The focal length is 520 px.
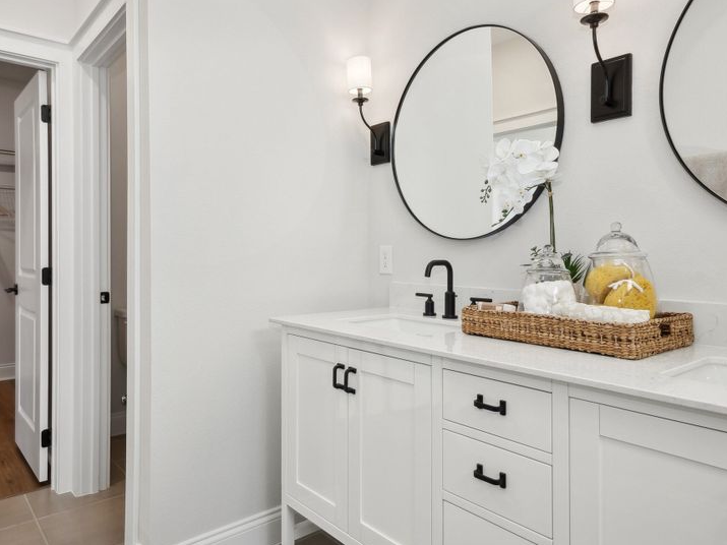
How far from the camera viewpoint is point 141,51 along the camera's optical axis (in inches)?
68.8

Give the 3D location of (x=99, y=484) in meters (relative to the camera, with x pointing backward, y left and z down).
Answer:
(-2.50, 1.29, 1.04)

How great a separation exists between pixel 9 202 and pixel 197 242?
12.4 ft

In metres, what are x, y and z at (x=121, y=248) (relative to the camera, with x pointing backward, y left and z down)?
(-3.33, 1.56, -0.15)

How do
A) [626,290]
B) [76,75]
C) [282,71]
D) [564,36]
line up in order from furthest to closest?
[76,75] > [282,71] > [564,36] > [626,290]

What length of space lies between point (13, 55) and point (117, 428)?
2.15 metres

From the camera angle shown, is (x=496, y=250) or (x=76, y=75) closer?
(x=496, y=250)

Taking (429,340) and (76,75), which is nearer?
(429,340)

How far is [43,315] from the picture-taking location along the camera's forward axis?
248cm

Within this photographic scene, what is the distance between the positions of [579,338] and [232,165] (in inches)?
51.7

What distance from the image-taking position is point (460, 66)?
1.95 m

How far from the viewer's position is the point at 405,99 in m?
2.17

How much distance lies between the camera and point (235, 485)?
1.92 m

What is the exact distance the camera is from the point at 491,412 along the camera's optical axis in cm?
116

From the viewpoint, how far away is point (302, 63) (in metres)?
2.13

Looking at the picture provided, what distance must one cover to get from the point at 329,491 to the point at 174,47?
61.0 inches

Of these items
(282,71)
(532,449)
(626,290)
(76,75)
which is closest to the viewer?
(532,449)

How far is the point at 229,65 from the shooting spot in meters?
1.91

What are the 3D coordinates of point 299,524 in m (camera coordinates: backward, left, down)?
(-2.07, 0.26, 1.01)

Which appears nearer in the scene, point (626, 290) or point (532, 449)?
point (532, 449)

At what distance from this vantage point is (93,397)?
2451 millimetres

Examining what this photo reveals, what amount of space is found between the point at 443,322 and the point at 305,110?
1032mm

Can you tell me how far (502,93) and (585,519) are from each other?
1359mm
